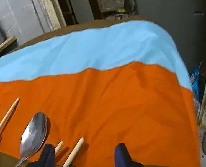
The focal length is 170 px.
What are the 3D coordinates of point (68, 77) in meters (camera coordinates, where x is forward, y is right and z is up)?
(0.261, -0.053, 0.010)

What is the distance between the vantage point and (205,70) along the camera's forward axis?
86.4 cm

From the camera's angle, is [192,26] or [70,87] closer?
[70,87]

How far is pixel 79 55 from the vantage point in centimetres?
30.4

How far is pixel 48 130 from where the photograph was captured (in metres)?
0.182

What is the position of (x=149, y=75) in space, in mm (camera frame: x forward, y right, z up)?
(225, 63, 12)

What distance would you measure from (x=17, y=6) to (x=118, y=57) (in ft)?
2.124

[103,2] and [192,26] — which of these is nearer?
[192,26]

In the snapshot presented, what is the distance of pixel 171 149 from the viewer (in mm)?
139

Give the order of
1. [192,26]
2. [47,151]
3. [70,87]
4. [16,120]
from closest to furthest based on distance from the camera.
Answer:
[47,151]
[16,120]
[70,87]
[192,26]

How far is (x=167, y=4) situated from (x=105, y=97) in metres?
0.938

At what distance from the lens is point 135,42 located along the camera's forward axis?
0.295 m

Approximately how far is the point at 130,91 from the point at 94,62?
3.68 inches

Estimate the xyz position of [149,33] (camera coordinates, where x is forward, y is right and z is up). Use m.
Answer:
(0.306, 0.089, 0.096)

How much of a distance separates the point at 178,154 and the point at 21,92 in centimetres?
24.7

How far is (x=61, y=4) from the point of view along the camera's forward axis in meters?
0.722

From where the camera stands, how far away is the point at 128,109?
0.187 meters

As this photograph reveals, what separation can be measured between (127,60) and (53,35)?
0.246 m

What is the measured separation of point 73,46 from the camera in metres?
0.336

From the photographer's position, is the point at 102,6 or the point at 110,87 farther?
the point at 102,6

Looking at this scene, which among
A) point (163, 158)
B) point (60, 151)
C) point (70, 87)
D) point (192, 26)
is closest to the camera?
point (163, 158)

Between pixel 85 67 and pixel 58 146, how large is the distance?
0.470 ft

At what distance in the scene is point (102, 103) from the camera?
20.2cm
